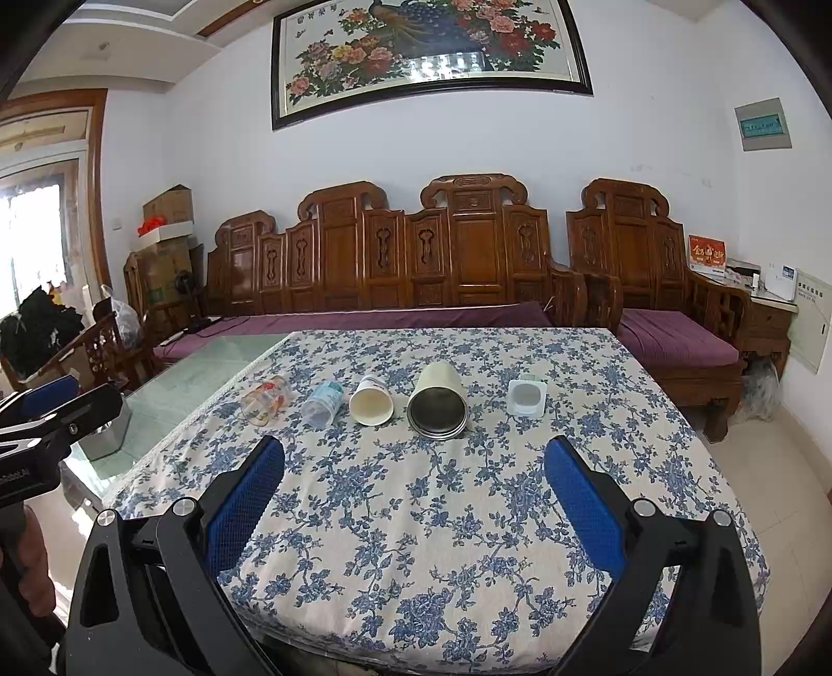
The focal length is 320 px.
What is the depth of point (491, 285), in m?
1.48
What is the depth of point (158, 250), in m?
1.50
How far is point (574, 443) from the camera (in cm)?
42.5
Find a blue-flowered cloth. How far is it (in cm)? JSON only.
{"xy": [400, 550], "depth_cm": 30.1}
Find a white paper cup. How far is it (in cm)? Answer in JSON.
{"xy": [371, 402], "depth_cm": 51.8}
